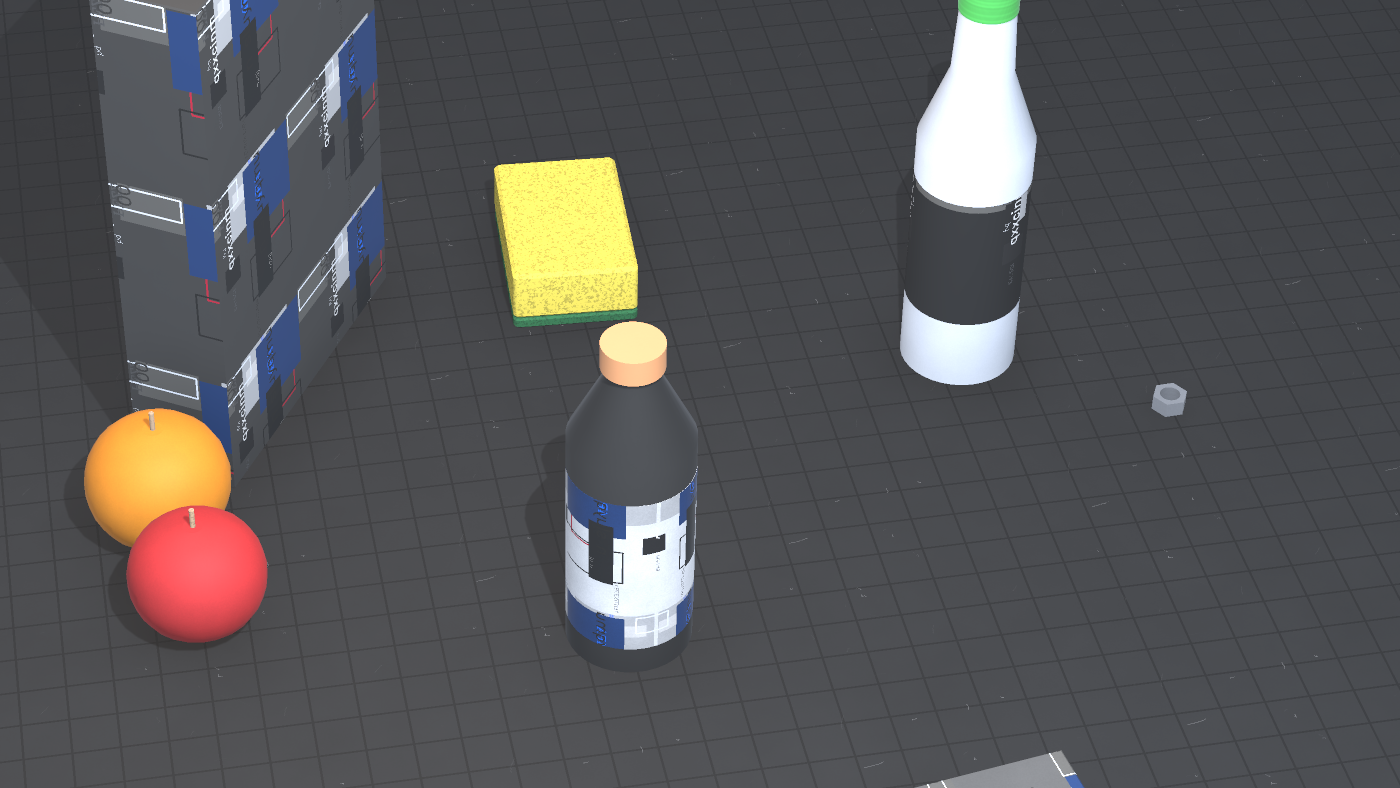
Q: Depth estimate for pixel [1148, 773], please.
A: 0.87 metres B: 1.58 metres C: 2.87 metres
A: B: 1.58 metres
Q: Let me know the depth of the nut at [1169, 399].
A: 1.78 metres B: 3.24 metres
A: A: 1.78 metres
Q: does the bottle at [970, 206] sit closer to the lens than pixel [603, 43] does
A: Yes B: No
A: A: Yes
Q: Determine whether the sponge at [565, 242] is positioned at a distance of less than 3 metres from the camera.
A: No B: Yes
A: B: Yes
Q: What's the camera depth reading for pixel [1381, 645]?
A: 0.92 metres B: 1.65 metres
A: B: 1.65 metres
